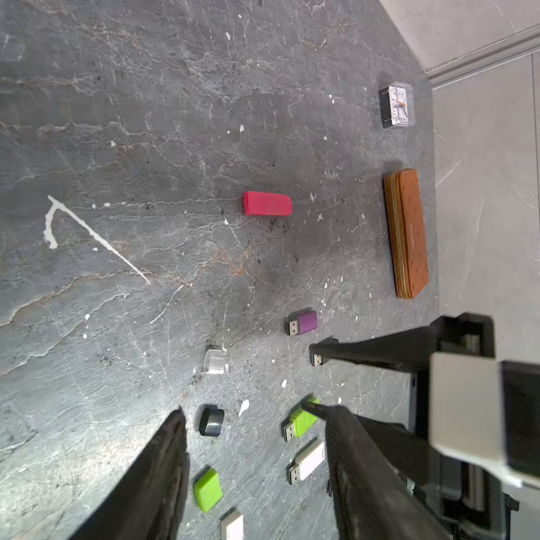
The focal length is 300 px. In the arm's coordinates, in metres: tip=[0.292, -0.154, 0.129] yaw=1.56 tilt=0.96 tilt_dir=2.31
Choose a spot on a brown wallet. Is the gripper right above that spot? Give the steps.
Brown wallet: pixel (405, 218)
Going straight down, the gripper lands at: (115, 370)
Error right in the image ~ 0.411 m
Error up in the image ~ 0.153 m
Image right, in the arm's axes = (cos(yaw), sin(yaw)) = (cos(1.56), sin(1.56)) = (0.011, 1.000)
Image up, in the arm's axes = (-sin(yaw), cos(yaw)) = (-1.000, 0.011)
Move = error right * image right + error up * image up = 0.411 * (0.011, 1.000) + 0.153 * (-1.000, 0.011) = (-0.148, 0.413) m
Goal = tip + move = (0.292, -0.154) + (-0.148, 0.413) = (0.144, 0.259) m
Length of the move = sqrt((-0.148)**2 + 0.413**2) = 0.439 m
Lined up (within 0.02 m)? 0.439 >= 0.02, so no
